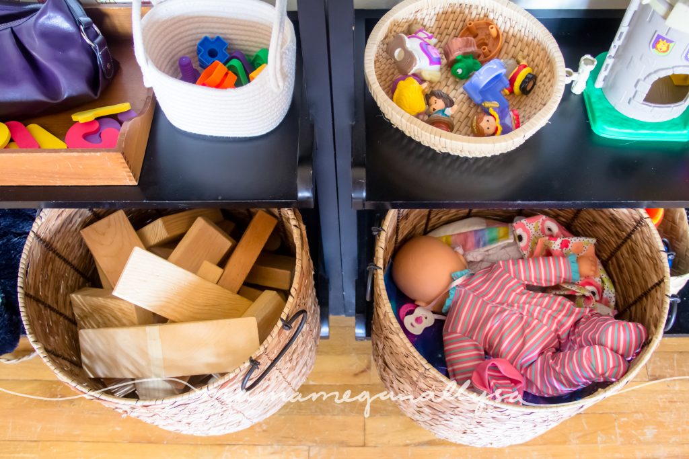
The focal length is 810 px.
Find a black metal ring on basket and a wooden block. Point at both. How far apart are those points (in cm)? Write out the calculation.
Black metal ring on basket: at (280, 355), depth: about 94.4 cm
Wooden block: at (169, 349), depth: about 100.7 cm
Difference in the image plane: about 14.3 cm
Depth difference = 100.7 - 94.4 = 6.3 cm
Distance = sqrt(difference in the image plane^2 + depth difference^2) = sqrt(14.3^2 + 6.3^2) = 15.6 cm
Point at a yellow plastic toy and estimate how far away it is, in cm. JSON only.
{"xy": [101, 112], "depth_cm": 91.2}
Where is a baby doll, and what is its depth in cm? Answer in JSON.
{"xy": [516, 320], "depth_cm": 104.8}
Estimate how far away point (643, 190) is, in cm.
88.2
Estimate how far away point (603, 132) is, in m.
0.917
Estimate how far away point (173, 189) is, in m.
0.877
